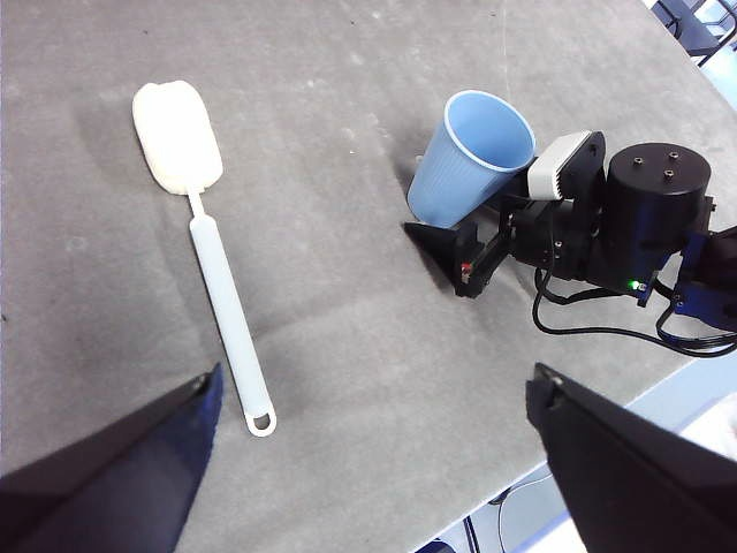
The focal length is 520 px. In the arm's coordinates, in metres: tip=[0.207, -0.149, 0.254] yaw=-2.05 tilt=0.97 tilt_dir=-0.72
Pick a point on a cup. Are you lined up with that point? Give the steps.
Cup: at (466, 156)
Where the gripper would land, going straight down: (250, 519)
Error right in the image ≈ 0.114 m
Error up in the image ≈ 0.238 m
Image right, in the arm's axes = (cos(yaw), sin(yaw)) = (cos(-2.05), sin(-2.05)) = (-0.461, -0.887)
Image up, in the arm's axes = (-sin(yaw), cos(yaw)) = (0.887, -0.461)
Move = error right · image right + error up · image up = 0.114 · (-0.461, -0.887) + 0.238 · (0.887, -0.461) = (0.159, -0.211) m
New position = tip + move = (0.207, -0.149) + (0.159, -0.211) = (0.366, -0.360) m
Length of the move = √(0.159² + (-0.211)²) = 0.264 m
Lined up (within 0.02 m)? 0.264 ≥ 0.02, so no
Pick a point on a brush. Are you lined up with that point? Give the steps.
Brush: at (220, 300)
Where the gripper would land, going straight down: (250, 519)
Error right in the image ≈ -0.041 m
Error up in the image ≈ 0.136 m
Image right, in the arm's axes = (cos(yaw), sin(yaw)) = (cos(-2.05), sin(-2.05)) = (-0.461, -0.887)
Image up, in the arm's axes = (-sin(yaw), cos(yaw)) = (0.887, -0.461)
Move = error right · image right + error up · image up = -0.041 · (-0.461, -0.887) + 0.136 · (0.887, -0.461) = (0.140, -0.026) m
New position = tip + move = (0.207, -0.149) + (0.140, -0.026) = (0.347, -0.175) m
Length of the move = √(0.140² + (-0.026)²) = 0.142 m
Lined up (within 0.02 m)? 0.142 ≥ 0.02, so no
